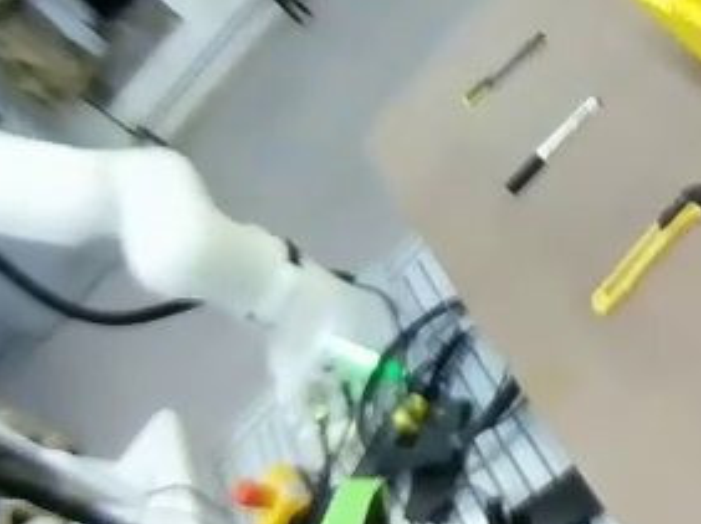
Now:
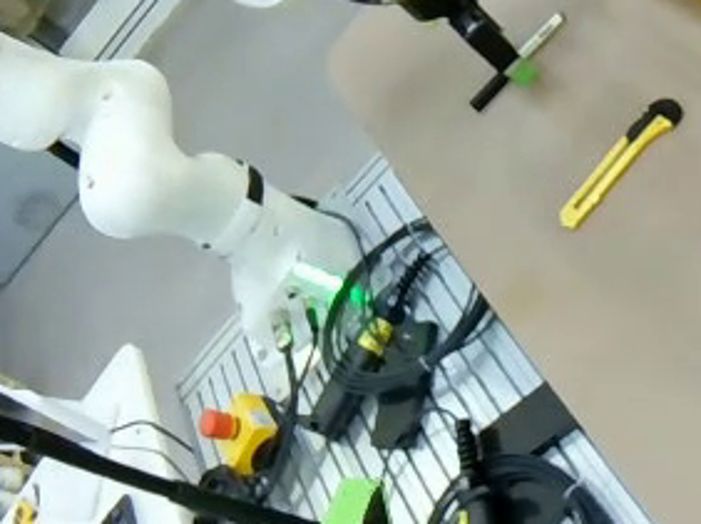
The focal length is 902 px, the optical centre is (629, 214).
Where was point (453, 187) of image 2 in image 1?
[488, 267]
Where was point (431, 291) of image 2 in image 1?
[466, 369]
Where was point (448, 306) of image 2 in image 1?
[483, 384]
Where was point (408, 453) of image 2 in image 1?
out of view
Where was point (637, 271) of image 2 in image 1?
[667, 358]
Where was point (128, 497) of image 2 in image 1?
out of view
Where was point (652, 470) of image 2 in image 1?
out of view
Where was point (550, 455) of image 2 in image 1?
out of view
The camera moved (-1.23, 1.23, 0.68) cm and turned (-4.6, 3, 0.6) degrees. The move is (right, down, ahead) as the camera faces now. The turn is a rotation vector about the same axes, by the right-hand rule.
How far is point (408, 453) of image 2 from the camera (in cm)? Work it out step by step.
In image 1: out of view, so can't triangulate
Depth by eye ≈ 95.2 cm
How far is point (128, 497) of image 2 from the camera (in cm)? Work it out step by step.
In image 1: out of view, so can't triangulate
Depth by eye ≈ 109.0 cm
